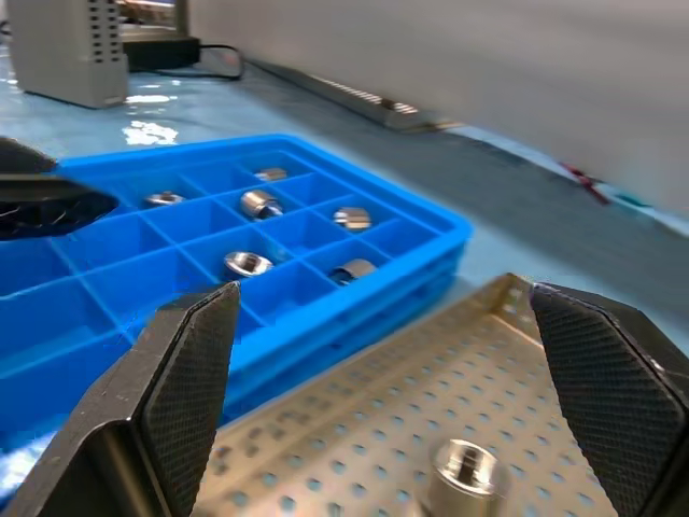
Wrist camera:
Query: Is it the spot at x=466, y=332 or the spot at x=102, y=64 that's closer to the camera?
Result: The spot at x=466, y=332
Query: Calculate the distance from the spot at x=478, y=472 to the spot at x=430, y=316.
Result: Roughly 8.6 cm
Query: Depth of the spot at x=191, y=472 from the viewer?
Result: Roughly 6.9 cm
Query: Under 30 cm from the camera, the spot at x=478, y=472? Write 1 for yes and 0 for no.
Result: 1
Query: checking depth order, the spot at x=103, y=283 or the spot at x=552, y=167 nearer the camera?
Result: The spot at x=103, y=283
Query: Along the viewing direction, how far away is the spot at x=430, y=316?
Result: Roughly 25.1 cm
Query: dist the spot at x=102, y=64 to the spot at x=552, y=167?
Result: Roughly 67.7 cm
